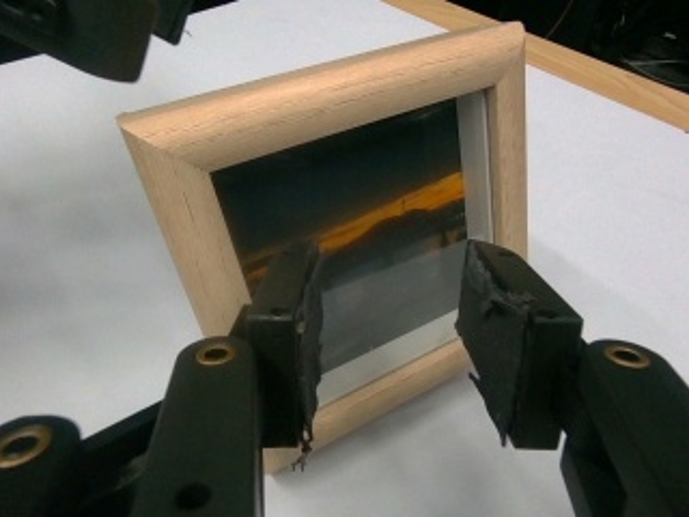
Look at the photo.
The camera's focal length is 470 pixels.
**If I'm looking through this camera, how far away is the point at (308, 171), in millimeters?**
I'd say 129mm.

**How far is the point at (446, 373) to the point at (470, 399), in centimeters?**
That's roughly 2.3cm.

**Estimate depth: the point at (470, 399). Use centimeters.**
It's 18.6cm away.

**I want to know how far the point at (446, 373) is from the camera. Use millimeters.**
That's 173mm.

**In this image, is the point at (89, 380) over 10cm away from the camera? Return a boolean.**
True

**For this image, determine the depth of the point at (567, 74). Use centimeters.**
Looks like 40.8cm.

